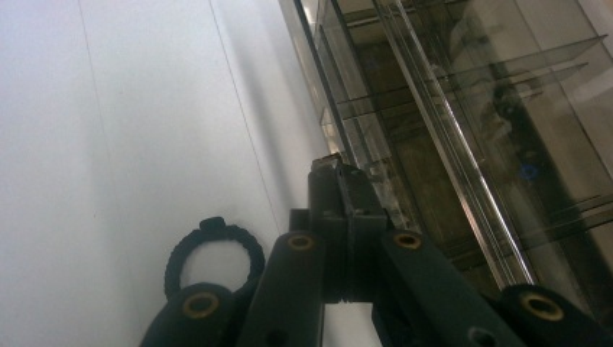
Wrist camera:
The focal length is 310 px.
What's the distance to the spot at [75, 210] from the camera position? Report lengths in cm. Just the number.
19.4
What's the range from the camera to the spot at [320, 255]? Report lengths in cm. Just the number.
6.9
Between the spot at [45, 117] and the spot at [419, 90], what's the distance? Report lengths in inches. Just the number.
9.2
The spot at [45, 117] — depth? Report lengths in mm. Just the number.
207
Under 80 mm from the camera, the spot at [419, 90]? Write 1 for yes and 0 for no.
0
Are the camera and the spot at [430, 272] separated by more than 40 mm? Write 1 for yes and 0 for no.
1
